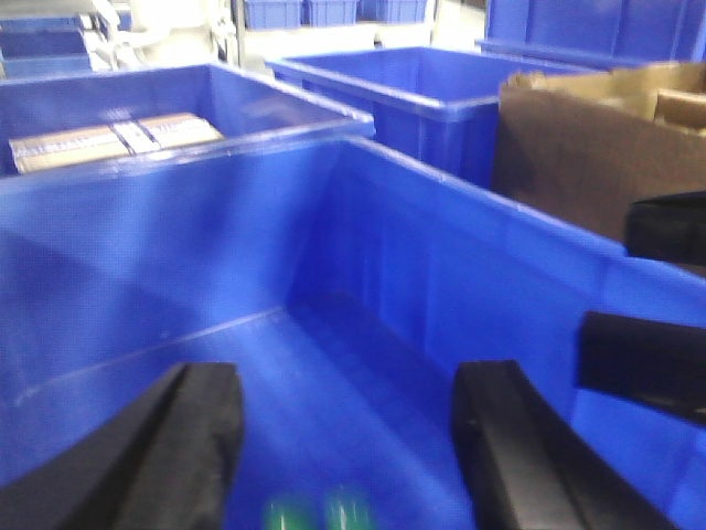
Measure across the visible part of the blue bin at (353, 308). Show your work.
Real size ≈ 29.3 cm
Opposite edges: (353, 138), (353, 496)
Apparent size = 496 − 138 = 358 px
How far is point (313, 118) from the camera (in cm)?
54.8
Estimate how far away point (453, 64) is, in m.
0.950
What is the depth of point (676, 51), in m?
0.776
